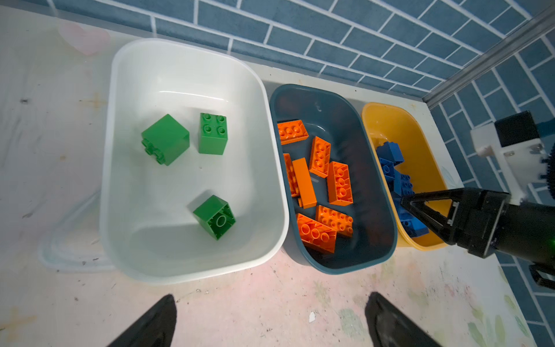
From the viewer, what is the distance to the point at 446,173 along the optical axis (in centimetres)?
50.4

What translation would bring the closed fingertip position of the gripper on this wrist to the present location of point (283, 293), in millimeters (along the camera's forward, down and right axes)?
(157, 75, 17)

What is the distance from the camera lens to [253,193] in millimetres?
270

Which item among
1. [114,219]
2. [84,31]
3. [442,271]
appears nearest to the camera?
[114,219]

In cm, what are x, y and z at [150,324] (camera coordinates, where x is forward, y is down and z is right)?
(7.5, 4.9, -4.6)

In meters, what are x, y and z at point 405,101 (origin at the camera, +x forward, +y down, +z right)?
(0.539, -0.225, 0.375)

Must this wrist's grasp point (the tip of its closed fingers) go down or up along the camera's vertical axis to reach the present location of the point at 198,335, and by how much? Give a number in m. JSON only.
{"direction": "down", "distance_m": 0.093}

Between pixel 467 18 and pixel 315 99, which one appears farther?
pixel 467 18

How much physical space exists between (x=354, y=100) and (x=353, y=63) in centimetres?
8.3

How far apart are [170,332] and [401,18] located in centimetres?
54.8

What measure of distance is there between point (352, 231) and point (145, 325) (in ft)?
0.939

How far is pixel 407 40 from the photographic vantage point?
1.382 ft

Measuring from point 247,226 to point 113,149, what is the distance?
15.8 cm

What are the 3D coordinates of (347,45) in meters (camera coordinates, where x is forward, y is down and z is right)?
(0.407, -0.280, 0.163)

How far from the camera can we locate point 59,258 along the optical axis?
0.183 meters

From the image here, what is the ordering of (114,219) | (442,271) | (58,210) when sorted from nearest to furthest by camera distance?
(114,219) → (58,210) → (442,271)

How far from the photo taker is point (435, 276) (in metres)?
0.370

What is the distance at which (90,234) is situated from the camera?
0.647 ft

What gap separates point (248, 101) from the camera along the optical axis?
0.280 meters

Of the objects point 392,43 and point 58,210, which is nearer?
point 58,210

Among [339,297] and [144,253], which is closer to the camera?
[144,253]

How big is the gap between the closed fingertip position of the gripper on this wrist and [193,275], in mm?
93

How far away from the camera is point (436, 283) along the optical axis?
36.5cm

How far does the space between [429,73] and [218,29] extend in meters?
0.560

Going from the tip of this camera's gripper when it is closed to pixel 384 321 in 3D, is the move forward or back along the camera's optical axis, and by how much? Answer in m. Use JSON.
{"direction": "back", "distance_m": 0.017}

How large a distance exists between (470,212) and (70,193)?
1.360 ft

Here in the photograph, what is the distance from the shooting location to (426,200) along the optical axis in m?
0.247
